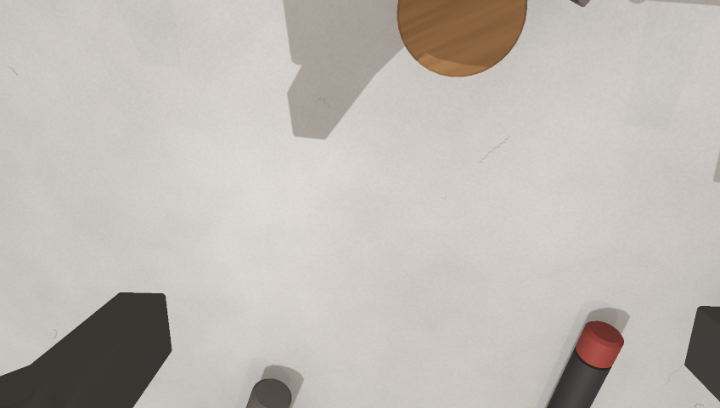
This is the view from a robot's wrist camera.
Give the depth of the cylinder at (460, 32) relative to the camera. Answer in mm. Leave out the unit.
96
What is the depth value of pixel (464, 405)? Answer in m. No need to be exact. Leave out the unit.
0.17
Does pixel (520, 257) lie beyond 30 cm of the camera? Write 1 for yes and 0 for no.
0
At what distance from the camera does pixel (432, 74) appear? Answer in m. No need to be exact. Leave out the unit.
0.12
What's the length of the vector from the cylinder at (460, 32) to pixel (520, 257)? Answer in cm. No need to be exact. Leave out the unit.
7
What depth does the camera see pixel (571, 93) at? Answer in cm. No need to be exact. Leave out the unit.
12
